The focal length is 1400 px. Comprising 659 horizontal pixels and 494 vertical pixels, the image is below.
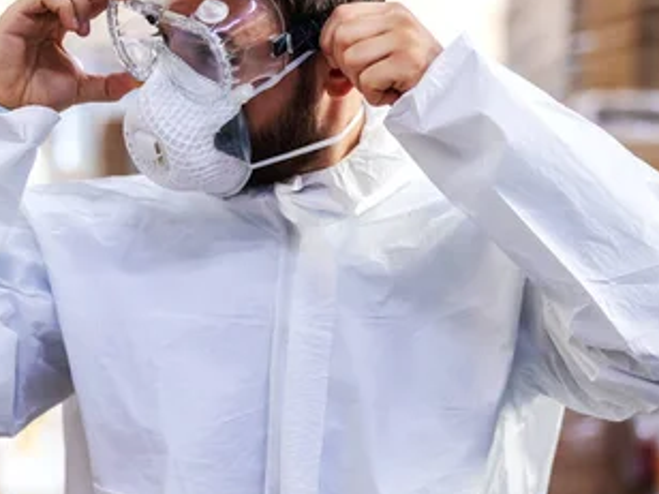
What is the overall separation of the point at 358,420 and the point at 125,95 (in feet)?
1.47

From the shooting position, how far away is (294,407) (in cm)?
136

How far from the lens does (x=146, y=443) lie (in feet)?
4.54

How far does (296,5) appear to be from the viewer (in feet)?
4.54

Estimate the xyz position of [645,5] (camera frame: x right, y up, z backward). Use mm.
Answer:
(886, 679, -3944)

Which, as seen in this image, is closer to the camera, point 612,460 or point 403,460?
point 403,460

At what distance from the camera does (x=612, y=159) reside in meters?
1.29

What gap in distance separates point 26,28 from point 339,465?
0.54 m

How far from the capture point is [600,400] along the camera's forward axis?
1.38 meters

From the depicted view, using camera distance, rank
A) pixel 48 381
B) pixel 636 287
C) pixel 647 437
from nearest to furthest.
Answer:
1. pixel 636 287
2. pixel 48 381
3. pixel 647 437

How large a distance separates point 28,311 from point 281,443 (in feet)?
0.99

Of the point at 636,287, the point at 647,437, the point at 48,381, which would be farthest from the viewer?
the point at 647,437

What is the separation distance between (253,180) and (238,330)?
0.16 m

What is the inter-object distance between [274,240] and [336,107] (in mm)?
156

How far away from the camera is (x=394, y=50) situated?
4.19 ft

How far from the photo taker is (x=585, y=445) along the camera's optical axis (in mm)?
3750

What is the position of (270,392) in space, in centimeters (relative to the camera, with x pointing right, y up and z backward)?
(-6, -15, -140)

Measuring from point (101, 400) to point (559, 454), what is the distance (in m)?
2.55

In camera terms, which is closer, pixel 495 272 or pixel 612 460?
pixel 495 272

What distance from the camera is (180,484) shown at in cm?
137

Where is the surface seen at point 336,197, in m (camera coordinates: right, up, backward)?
(0.01, 0.05, -1.43)

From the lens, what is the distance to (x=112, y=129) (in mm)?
5180
